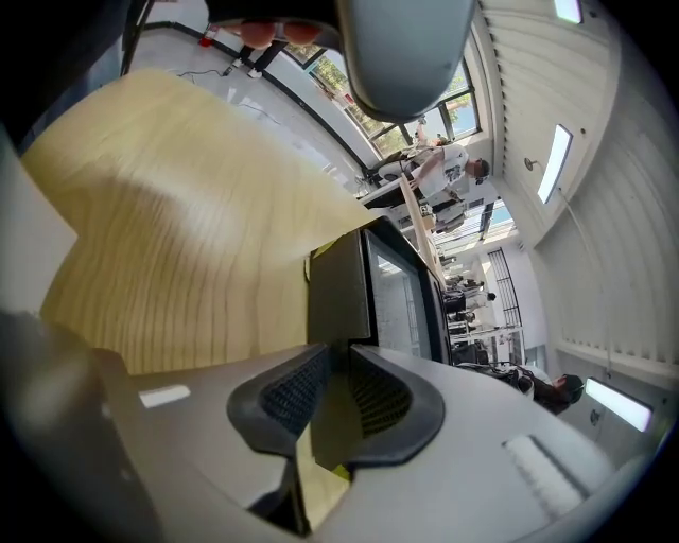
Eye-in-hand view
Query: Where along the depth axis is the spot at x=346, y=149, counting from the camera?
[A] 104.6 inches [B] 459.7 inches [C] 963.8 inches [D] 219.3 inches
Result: B
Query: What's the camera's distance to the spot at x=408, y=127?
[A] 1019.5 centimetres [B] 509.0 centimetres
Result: A
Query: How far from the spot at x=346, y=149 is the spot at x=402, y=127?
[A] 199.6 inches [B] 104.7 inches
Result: A
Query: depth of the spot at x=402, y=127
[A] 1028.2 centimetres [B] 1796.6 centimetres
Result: A
